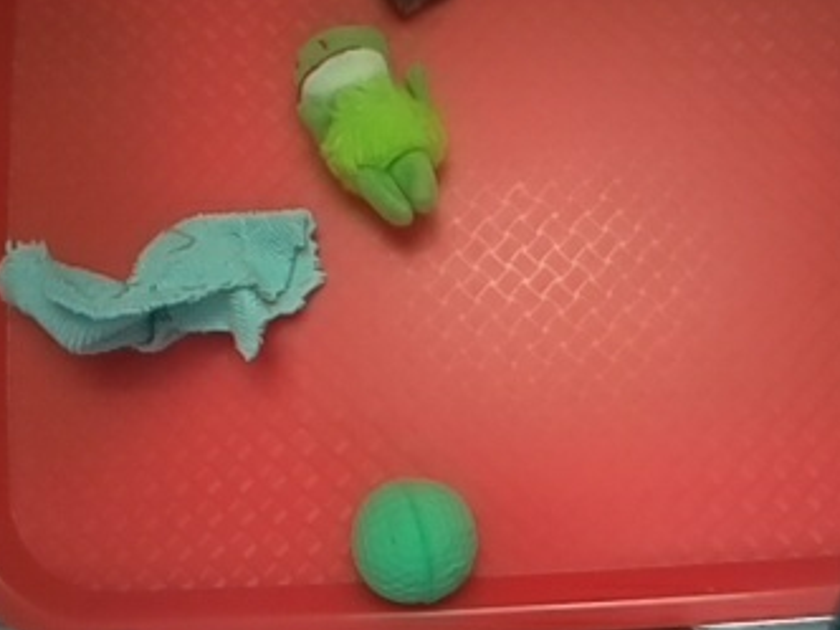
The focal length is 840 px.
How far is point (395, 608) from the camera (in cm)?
27.5
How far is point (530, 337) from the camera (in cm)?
29.6
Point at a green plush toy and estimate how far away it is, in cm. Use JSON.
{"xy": [373, 122], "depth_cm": 27.8}
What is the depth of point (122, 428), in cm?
29.1
